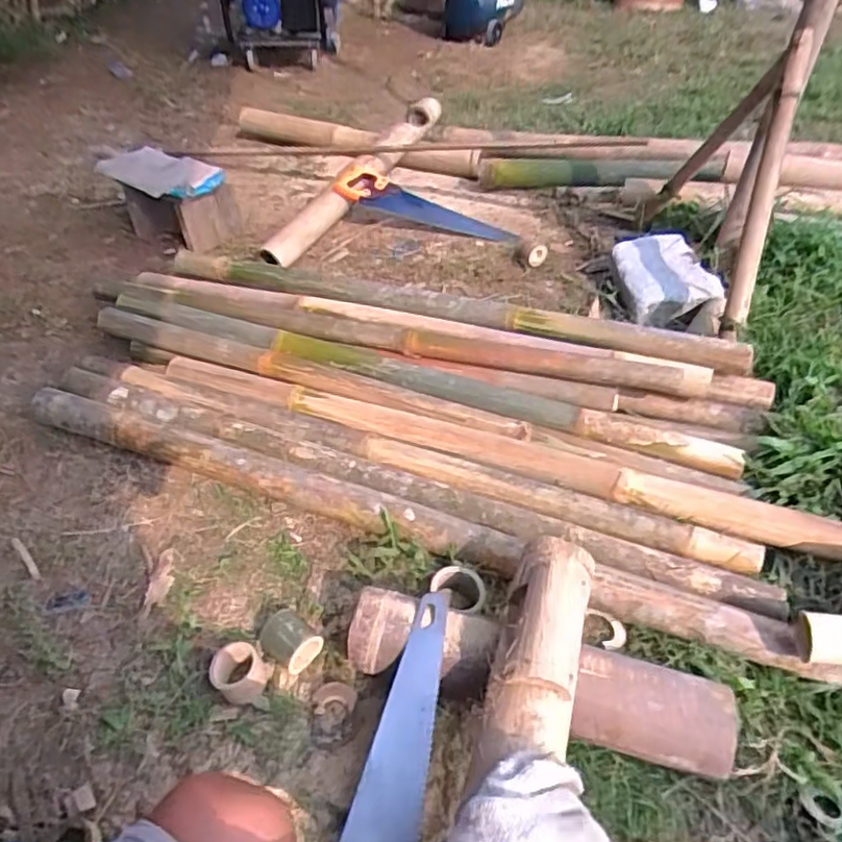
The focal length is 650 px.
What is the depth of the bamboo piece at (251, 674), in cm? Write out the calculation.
Opposite edges: (238, 641), (238, 705)
Actual size ≈ 8.1 cm
Size in pixels = 705 − 641 = 64 px
Distance = focal length × actual size / size in pixels = 650 × 8.1 / 64 = 82.3 cm
